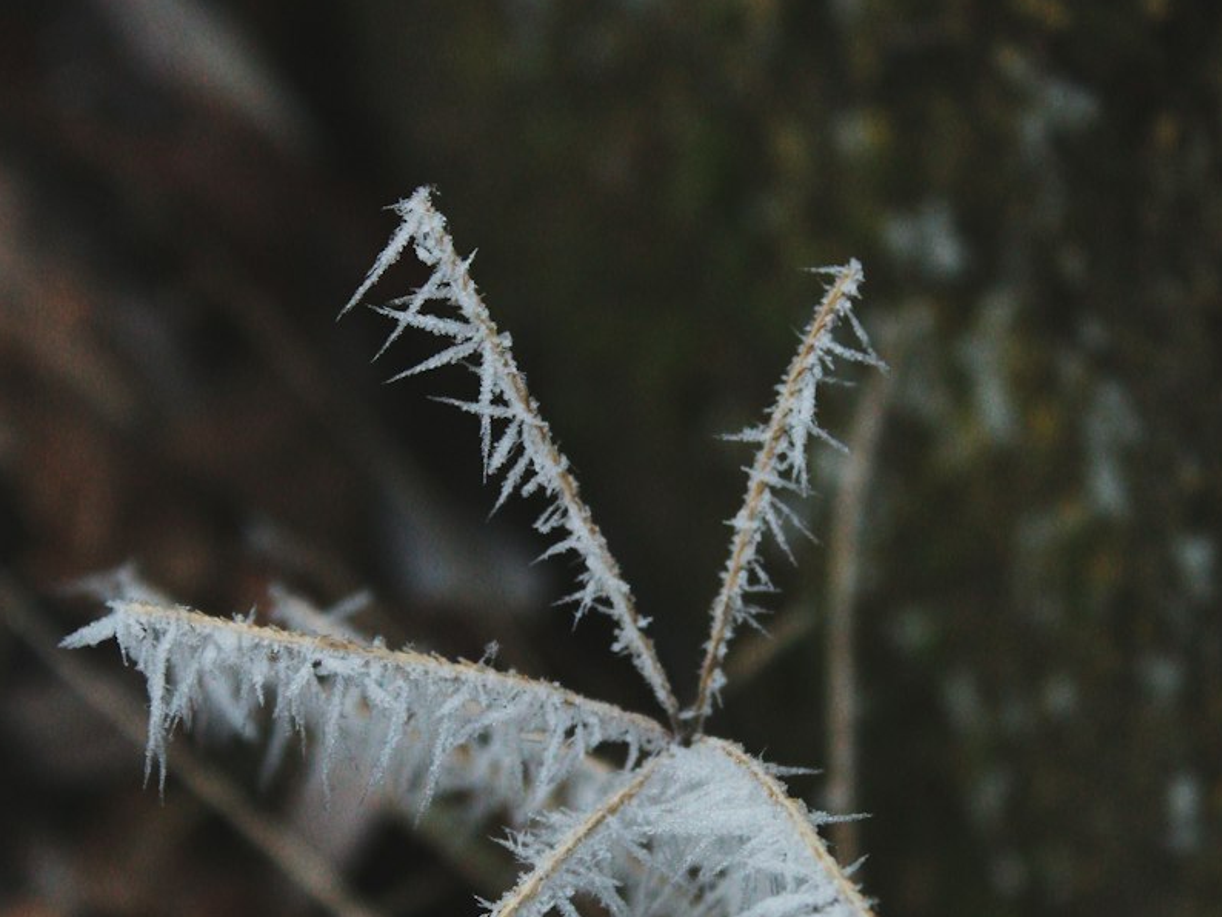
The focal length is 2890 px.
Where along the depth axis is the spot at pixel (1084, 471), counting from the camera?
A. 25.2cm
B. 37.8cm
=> A
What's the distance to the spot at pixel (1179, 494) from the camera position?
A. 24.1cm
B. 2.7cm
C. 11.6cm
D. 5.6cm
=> A
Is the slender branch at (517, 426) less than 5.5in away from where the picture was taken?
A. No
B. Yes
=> A
